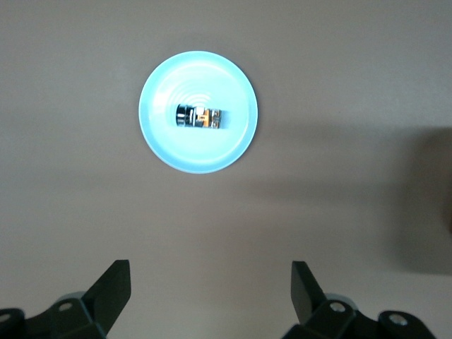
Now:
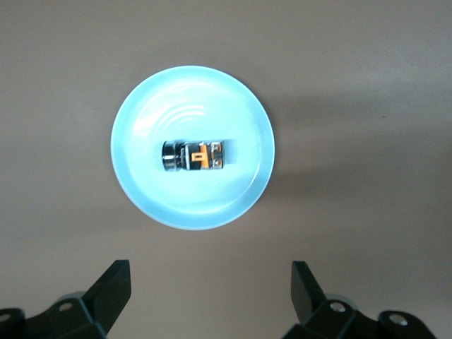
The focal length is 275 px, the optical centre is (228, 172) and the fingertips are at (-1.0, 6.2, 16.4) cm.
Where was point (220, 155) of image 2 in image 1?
[218, 118]
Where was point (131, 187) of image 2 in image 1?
[149, 135]
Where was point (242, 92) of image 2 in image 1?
[240, 77]
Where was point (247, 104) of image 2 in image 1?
[243, 87]
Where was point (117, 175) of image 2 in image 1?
[141, 123]
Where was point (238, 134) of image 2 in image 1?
[232, 108]
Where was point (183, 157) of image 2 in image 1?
[191, 116]
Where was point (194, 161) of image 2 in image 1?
[198, 121]
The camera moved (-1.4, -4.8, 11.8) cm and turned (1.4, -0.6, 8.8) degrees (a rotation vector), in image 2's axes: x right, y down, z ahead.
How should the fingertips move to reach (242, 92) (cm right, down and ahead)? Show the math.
Same point in image 1: (240, 77)
Lens distortion: small
Without the rotation = (240, 77) rotated by (-1.4, 0.6, -8.8) degrees = (229, 83)
Shift in x = 229 - 242 = -13 px
Pixels from centre = 229 - 228 = 1 px
Depth = (focal length * move right - pixels from centre * move ahead) / shift = (275 * (-1.4) - 1 * 11.8) / (-13) = (-385 - 11.8) / (-13) = -396.8 / (-13) = 30.5 cm
Right of the camera = (x - centre x) * depth / focal length = (242 - 228) * 30.5 / 275 = 1.6 cm
Down from the camera = (y - centre y) * depth / focal length = (92 - 172) * 30.5 / 275 = -8.9 cm
From the fingertips = (right, down, depth) - fingertips = (1.6, -8.9, 30.5) - (-1.0, 6.2, 16.4) = (2.6, -15.1, 14.1) cm
Is that point where the fingertips would close? no
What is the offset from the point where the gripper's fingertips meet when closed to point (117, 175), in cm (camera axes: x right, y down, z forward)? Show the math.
Same point in image 1: (141, 123)
Lens distortion: small
Without the rotation = (141, 123) rotated by (-1.4, 0.6, -8.8) degrees = (139, 144)
Shift in y = 144 - 175 = -31 px
Pixels from centre = 144 - 172 = -28 px
Depth = (focal length * move down - pixels from centre * move ahead) / shift = (275 * (-4.8) - (-28) * 11.8) / (-31) = (-1320 - (-330.4)) / (-31) = -989.6 / (-31) = 31.9 cm
Right of the camera = (x - centre x) * depth / focal length = (117 - 228) * 31.9 / 275 = -12.9 cm
Down from the camera = (y - centre y) * depth / focal length = (175 - 172) * 31.9 / 275 = 0.3 cm
From the fingertips = (right, down, depth) - fingertips = (-12.9, 0.3, 31.9) - (-1.0, 6.2, 16.4) = (-11.9, -5.9, 15.5) cm
Is that point where the fingertips would close? no
